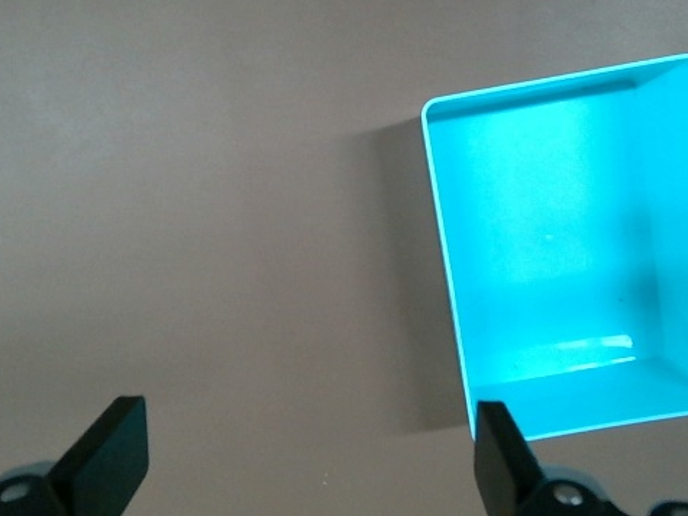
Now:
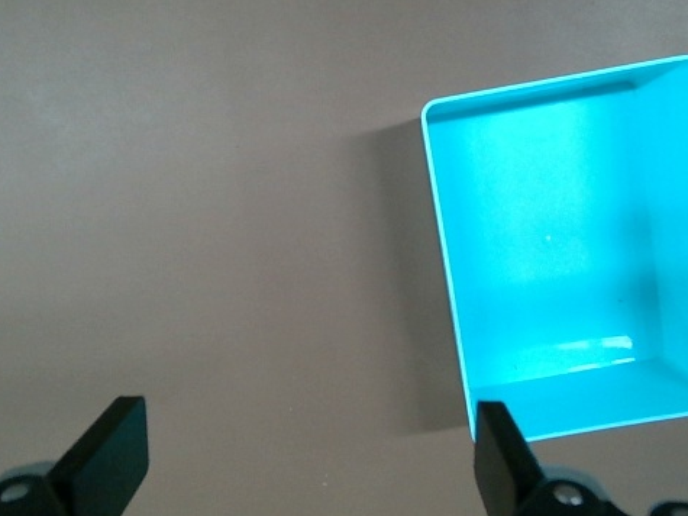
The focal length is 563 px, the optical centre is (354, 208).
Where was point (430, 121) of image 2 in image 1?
[431, 119]
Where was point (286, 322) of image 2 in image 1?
[286, 321]
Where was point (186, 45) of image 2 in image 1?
[185, 44]
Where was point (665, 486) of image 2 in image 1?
[665, 485]
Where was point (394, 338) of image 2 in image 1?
[394, 337]
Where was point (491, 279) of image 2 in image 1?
[492, 278]
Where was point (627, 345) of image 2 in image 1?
[628, 344]
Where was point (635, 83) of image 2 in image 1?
[635, 82]
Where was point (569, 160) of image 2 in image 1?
[570, 159]
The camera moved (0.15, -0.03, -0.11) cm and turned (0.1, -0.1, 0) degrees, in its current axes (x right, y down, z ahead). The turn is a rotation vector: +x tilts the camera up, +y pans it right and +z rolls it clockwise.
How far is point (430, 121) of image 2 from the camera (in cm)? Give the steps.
In image 1: (431, 119)
Lens distortion: small
Corrected for the turn = (431, 119) rotated by (-0.1, 0.1, 0) degrees = (432, 120)
Disparity in x = 432 − 430 = 2 px, too small to triangulate
Estimated depth ≈ 56.5 cm
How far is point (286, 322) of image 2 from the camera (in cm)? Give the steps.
In image 1: (286, 321)
Lens distortion: small
Corrected for the turn = (286, 321) rotated by (-0.1, 0.1, 0) degrees = (287, 322)
Disparity in x = 287 − 286 = 1 px, too small to triangulate
Estimated depth ≈ 59.8 cm
